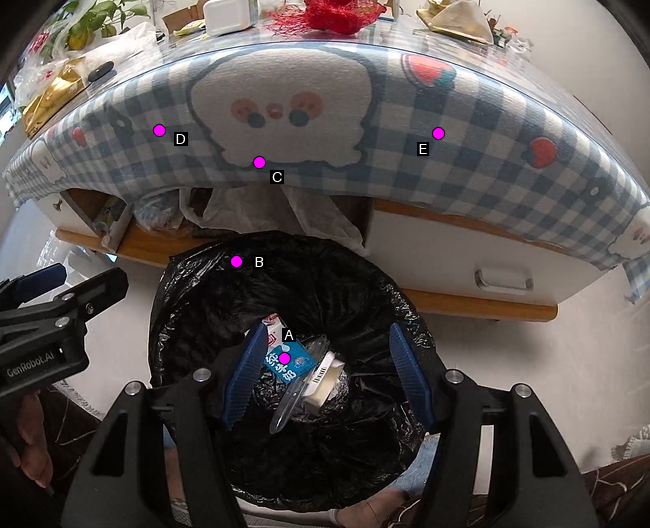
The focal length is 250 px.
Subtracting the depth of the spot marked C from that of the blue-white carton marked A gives nine inches.
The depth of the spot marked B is ten inches.
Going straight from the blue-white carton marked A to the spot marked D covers fourteen inches.
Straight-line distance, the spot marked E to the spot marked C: four inches.
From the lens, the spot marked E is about four inches away.
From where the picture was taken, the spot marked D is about five inches away.
